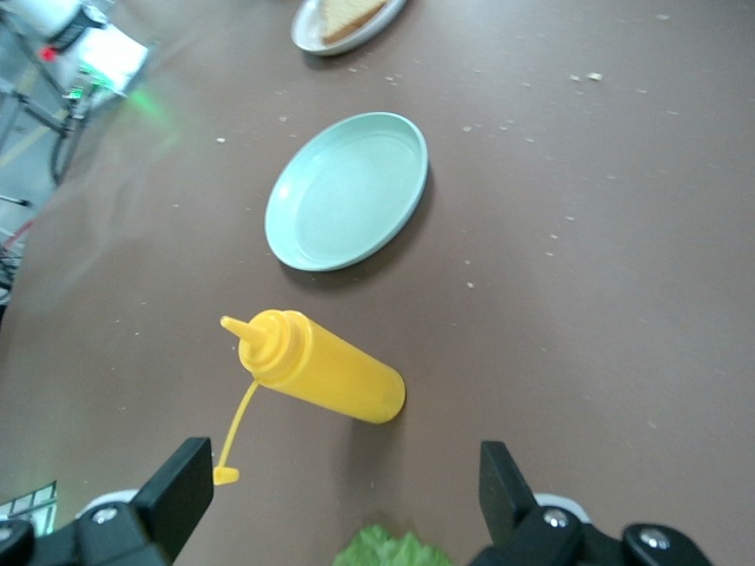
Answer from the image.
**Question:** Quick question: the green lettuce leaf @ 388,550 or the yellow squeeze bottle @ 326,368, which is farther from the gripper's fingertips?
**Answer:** the green lettuce leaf

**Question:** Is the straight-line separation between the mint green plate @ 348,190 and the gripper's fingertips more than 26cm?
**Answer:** yes

